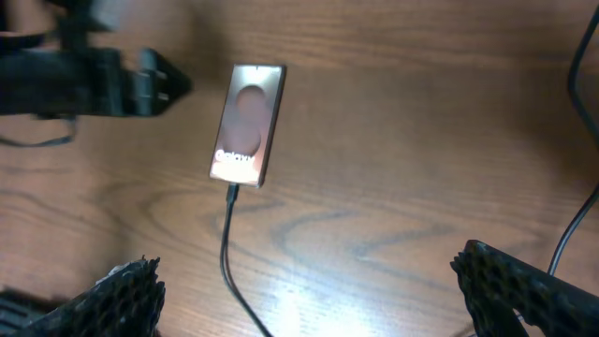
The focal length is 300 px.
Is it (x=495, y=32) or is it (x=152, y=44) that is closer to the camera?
(x=495, y=32)

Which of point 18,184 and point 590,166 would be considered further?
point 18,184

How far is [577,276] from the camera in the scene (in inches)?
11.38

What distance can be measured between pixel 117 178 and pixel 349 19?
40.7 centimetres

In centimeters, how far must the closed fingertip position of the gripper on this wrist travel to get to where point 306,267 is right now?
28.0

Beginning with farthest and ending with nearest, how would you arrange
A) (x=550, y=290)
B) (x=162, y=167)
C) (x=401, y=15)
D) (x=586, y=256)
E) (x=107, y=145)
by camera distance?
(x=107, y=145)
(x=162, y=167)
(x=401, y=15)
(x=586, y=256)
(x=550, y=290)

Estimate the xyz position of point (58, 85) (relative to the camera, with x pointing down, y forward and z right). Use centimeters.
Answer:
(-7.1, 26.1, -20.7)

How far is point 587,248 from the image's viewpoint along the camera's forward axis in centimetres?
29.1

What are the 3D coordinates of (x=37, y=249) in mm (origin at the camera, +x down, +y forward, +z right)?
(132, 480, -413)

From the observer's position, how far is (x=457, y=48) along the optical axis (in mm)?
354

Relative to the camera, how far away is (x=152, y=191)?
438 millimetres

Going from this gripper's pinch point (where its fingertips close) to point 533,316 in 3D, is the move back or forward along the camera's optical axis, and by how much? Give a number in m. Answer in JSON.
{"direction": "back", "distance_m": 0.029}

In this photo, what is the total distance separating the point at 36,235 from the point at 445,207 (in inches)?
23.82

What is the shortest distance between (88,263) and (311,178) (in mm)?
361

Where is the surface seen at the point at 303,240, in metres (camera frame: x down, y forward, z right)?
(0.088, 0.367, 0.009)

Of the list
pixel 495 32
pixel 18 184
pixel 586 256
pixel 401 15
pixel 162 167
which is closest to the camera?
pixel 586 256

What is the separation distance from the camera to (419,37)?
36.8 centimetres

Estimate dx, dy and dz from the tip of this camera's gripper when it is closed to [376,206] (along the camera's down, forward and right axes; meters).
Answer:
(0.011, 0.256, 0.093)

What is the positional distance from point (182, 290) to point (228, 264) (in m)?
0.077

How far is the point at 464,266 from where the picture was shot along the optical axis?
0.092m

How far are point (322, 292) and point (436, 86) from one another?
0.275m

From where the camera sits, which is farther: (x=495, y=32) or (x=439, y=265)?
(x=495, y=32)

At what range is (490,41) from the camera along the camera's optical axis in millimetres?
345

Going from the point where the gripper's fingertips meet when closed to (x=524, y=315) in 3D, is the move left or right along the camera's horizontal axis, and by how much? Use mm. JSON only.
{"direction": "right", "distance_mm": 52}

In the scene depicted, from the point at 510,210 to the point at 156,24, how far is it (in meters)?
0.556

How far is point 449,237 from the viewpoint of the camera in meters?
0.325

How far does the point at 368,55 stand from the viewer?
0.382 meters
